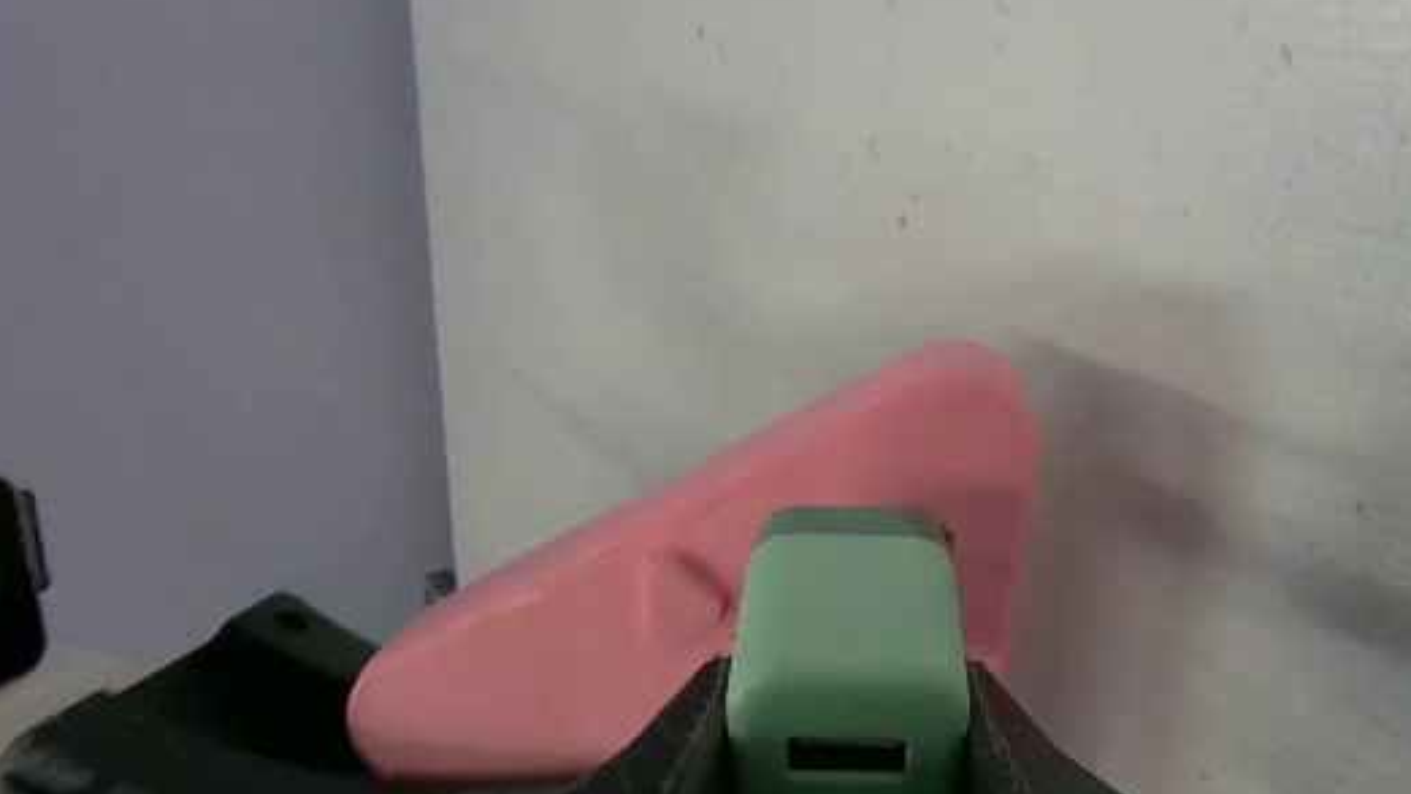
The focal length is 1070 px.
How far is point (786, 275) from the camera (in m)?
0.277
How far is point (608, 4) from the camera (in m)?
0.329
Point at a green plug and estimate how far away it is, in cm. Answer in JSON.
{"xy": [846, 676], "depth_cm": 11.2}
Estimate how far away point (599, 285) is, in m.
0.374
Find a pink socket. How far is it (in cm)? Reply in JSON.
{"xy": [532, 670], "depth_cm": 18.3}
